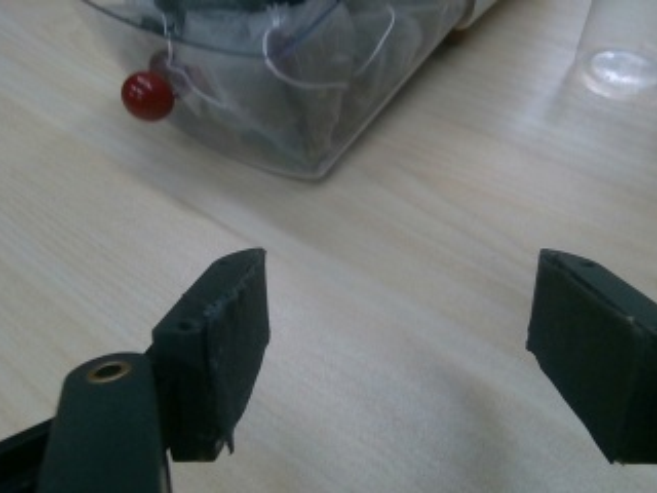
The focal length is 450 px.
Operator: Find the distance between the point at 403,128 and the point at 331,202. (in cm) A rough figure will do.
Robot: 5
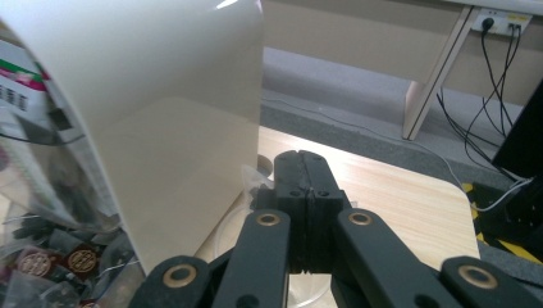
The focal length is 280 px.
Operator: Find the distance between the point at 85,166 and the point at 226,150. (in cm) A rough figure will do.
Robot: 10
